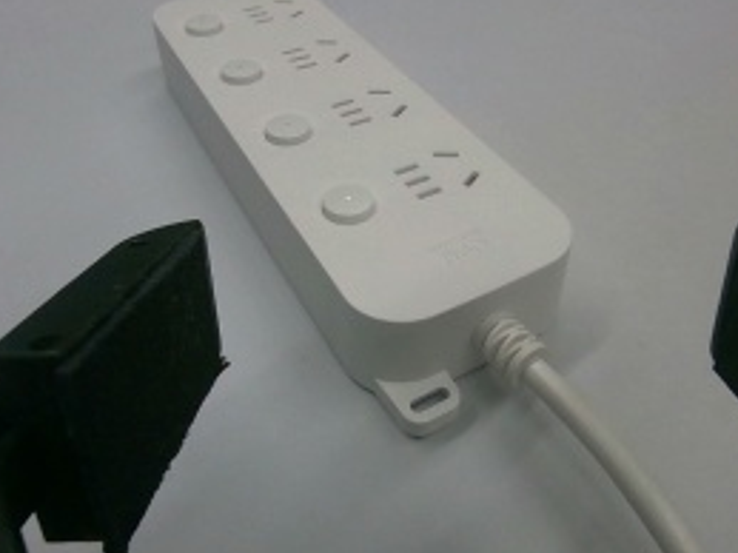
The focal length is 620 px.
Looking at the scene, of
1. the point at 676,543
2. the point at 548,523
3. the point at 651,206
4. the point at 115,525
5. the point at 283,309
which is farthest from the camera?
the point at 651,206

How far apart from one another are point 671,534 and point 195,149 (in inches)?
8.33

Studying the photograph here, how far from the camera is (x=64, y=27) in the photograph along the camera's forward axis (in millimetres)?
336

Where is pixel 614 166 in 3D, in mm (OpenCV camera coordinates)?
(96, -43, 235)

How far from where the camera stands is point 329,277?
15.7 cm

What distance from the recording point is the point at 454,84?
0.283 m

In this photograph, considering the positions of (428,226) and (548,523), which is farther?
(428,226)

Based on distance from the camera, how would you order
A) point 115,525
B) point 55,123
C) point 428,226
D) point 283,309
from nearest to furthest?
point 115,525 < point 428,226 < point 283,309 < point 55,123

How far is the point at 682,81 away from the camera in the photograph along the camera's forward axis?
280mm

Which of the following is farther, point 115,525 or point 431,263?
point 431,263

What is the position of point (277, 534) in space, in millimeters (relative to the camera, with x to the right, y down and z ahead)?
(-21, 59, 143)

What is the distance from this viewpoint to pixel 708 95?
27.0 centimetres

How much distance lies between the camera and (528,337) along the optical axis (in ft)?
0.494

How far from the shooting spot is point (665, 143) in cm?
24.5

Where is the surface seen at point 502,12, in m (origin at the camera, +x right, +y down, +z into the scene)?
(0.074, -0.146, 0.337)

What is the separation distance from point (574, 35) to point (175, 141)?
0.679 ft

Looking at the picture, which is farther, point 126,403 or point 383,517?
point 383,517

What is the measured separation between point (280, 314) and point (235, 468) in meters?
0.050

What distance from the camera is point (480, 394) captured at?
0.545ft

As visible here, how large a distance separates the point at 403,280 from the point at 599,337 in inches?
2.60

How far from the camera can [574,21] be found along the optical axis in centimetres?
32.9

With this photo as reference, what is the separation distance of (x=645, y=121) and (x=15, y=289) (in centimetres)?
24.5

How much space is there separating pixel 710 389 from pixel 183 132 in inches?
8.50
